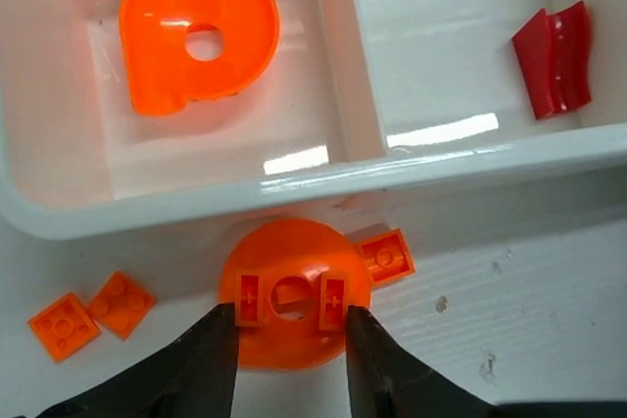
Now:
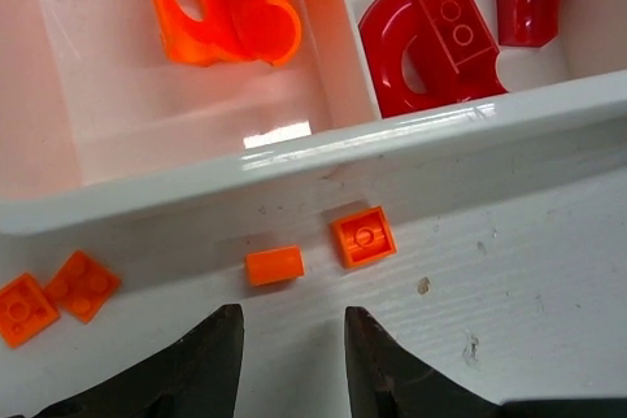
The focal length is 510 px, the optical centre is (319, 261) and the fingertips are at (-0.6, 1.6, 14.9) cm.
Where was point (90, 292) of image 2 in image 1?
[128, 310]
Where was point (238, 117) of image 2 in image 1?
[260, 147]
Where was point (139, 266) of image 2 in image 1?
[173, 286]
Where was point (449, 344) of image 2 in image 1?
[467, 360]
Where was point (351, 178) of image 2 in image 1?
[368, 205]
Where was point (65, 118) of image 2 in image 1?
[102, 138]
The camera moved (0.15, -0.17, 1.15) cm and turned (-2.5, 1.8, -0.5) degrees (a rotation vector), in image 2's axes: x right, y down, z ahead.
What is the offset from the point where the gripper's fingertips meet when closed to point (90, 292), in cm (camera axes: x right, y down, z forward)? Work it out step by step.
Same point in image 1: (128, 310)
Lens distortion: small
Without the rotation = (128, 310) rotated by (2.5, -1.8, 0.5) degrees = (110, 286)
Parallax in x = 110 - 90 = 20 px
Pixels from centre = 110 - 319 = -209 px
Depth = (focal length * move right - pixels from centre * move ahead) / parallax = (510 * 0.15 - (-209) * 1.15) / 20 = (76.5 - (-240.35)) / 20 = 316.85 / 20 = 15.8 cm
Right of the camera = (x - centre x) * depth / focal length = (90 - 319) * 15.8 / 510 = -7.1 cm
Down from the camera = (y - centre y) * depth / focal length = (292 - 261) * 15.8 / 510 = 1.0 cm
From the fingertips = (right, down, depth) - fingertips = (-7.1, 1.0, 15.8) - (-0.6, 1.6, 14.9) = (-6.5, -0.6, 0.9) cm
Between the fingers? no
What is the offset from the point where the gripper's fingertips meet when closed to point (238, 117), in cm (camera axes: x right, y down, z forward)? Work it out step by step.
Same point in image 1: (260, 147)
Lens distortion: small
Without the rotation = (260, 147) rotated by (2.5, -1.8, 0.5) degrees = (244, 122)
Parallax in x = 244 - 238 = 6 px, too small to triangulate
Estimated depth ≈ 15.8 cm
Right of the camera = (x - centre x) * depth / focal length = (238 - 319) * 15.8 / 510 = -2.5 cm
Down from the camera = (y - centre y) * depth / focal length = (117 - 261) * 15.8 / 510 = -4.5 cm
From the fingertips = (right, down, depth) - fingertips = (-2.5, -4.5, 15.8) - (-0.6, 1.6, 14.9) = (-1.9, -6.1, 0.9) cm
Between the fingers? no
